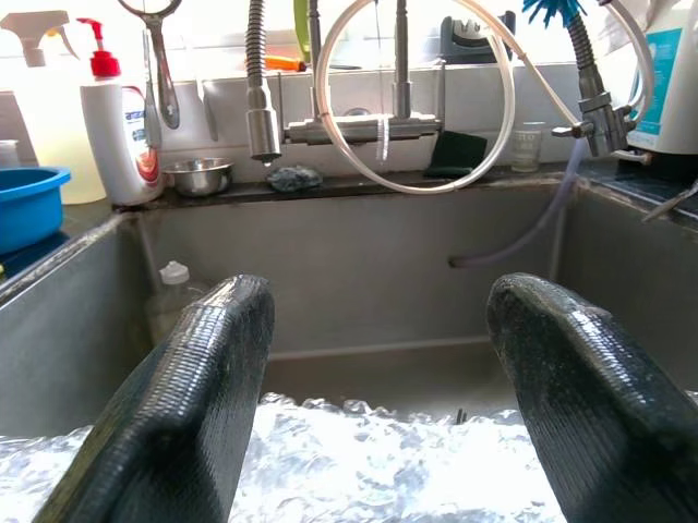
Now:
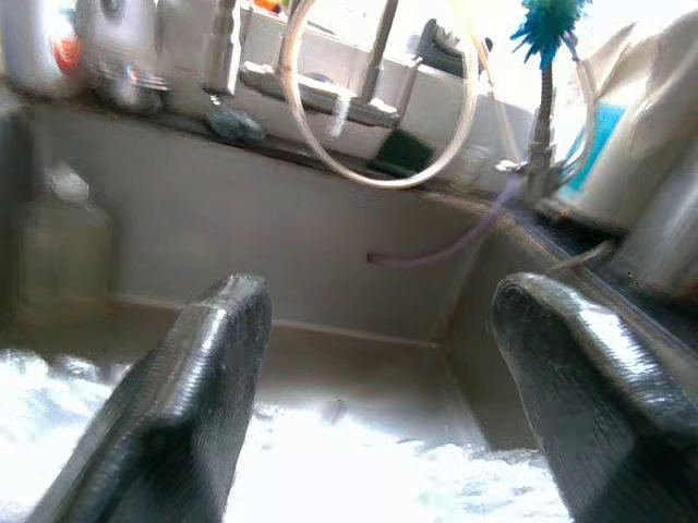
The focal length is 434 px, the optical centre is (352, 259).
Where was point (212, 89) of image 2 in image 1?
[260, 155]
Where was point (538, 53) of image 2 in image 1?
[557, 14]
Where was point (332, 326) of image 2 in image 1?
[434, 339]
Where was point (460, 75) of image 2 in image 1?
[489, 61]
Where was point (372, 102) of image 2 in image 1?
[411, 116]
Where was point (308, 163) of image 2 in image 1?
[366, 192]
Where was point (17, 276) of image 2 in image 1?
hidden
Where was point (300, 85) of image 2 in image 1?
[339, 124]
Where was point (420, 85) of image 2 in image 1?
[452, 84]
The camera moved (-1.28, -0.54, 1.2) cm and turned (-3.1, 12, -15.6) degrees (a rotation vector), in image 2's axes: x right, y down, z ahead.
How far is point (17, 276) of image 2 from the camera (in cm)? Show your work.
Same point in image 1: hidden, so can't triangulate
Estimated depth ≈ 43.6 cm
